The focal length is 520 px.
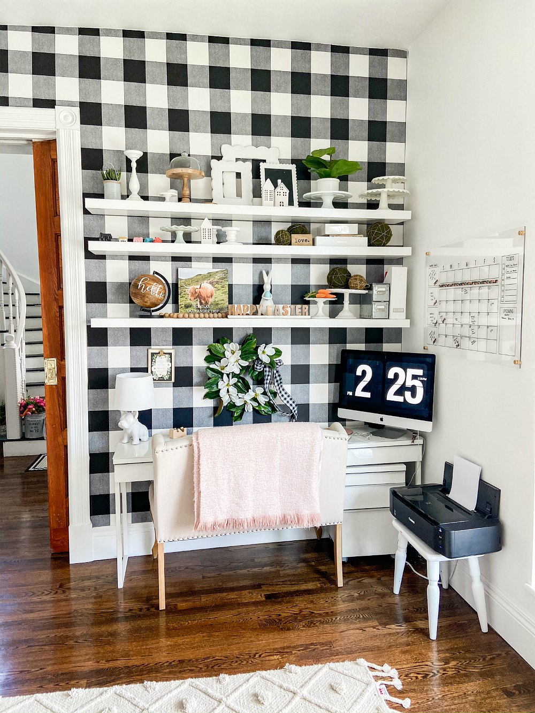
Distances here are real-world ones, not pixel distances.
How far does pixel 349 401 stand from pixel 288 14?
2022 millimetres

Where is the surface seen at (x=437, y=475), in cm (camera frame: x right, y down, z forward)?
(90, 63, 278)

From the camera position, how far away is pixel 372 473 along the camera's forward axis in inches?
109

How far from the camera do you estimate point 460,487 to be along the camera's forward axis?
241cm

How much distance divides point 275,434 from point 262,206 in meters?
1.24

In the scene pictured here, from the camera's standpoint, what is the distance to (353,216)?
282 cm

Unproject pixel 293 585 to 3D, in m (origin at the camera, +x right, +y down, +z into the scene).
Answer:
(0.13, 1.14, 2.59)

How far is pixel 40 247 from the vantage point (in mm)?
2812

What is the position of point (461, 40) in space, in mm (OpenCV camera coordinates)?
(905, -1469, 2434)

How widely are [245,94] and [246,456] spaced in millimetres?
1971

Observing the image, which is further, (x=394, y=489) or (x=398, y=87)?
(x=398, y=87)

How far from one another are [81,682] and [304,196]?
243cm

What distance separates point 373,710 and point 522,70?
7.83 feet

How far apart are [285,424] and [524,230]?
48.6 inches

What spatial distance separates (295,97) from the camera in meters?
2.92

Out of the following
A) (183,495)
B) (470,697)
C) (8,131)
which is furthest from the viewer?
(8,131)

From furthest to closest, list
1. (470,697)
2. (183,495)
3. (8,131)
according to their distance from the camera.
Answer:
(8,131)
(183,495)
(470,697)

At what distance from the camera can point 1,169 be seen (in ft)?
19.0

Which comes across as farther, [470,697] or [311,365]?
[311,365]

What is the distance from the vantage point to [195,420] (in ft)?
9.77

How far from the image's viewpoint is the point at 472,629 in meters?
2.23

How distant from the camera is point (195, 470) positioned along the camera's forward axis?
2199 millimetres

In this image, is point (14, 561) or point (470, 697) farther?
point (14, 561)
